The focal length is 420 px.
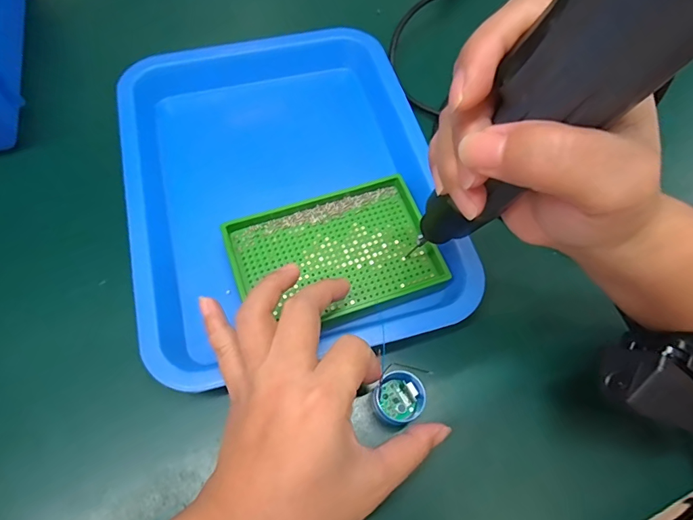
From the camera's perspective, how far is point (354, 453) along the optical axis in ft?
0.65

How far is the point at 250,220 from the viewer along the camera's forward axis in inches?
11.73

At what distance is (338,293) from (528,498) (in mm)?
178

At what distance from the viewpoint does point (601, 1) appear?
0.11m

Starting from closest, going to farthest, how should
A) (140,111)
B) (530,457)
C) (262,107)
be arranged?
(530,457)
(140,111)
(262,107)

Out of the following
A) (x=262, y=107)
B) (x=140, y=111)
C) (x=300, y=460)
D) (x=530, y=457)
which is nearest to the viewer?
(x=300, y=460)

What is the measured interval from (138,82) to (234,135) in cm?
8.7

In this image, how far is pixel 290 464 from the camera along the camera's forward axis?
185 millimetres

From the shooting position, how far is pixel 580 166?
13.1 cm

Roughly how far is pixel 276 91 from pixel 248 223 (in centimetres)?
16.3

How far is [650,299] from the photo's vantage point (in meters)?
0.20

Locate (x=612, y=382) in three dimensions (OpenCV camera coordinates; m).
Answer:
(0.137, 0.063, 0.217)

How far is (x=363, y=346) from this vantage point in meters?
0.22

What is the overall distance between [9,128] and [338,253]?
28.3cm

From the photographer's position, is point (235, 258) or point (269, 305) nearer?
point (269, 305)

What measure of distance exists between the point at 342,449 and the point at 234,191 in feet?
0.86

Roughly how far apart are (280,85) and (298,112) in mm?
29

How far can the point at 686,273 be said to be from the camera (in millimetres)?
185

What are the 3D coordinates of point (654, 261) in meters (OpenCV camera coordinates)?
(0.132, 0.001, 0.183)

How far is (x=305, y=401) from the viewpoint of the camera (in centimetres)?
18.9

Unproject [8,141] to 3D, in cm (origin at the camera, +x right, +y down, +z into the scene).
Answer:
(-26.8, -9.4, 33.0)

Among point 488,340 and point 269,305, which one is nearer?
point 269,305

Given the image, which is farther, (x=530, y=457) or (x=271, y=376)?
(x=530, y=457)
